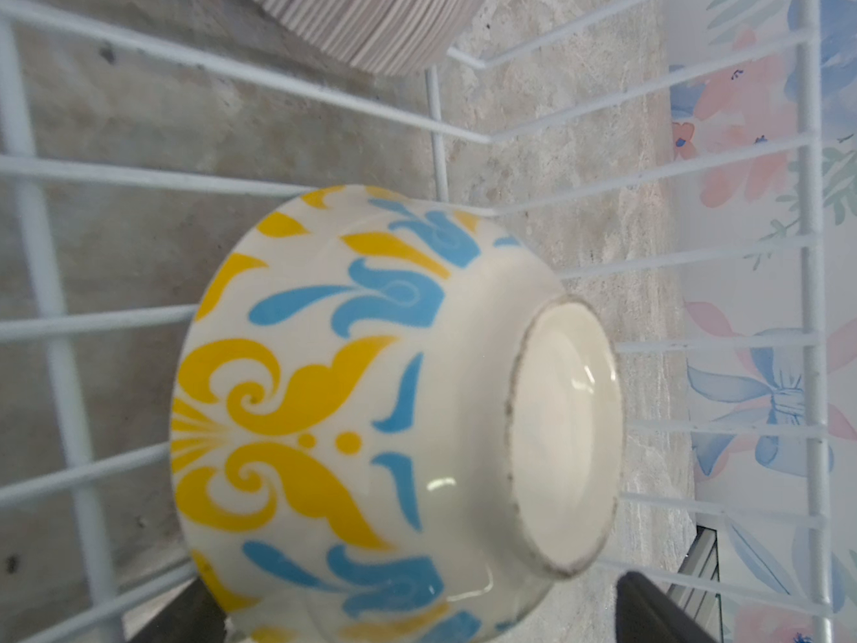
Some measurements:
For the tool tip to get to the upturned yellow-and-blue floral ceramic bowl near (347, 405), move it 1.2 cm left, 4.6 cm up and 0.1 cm forward.
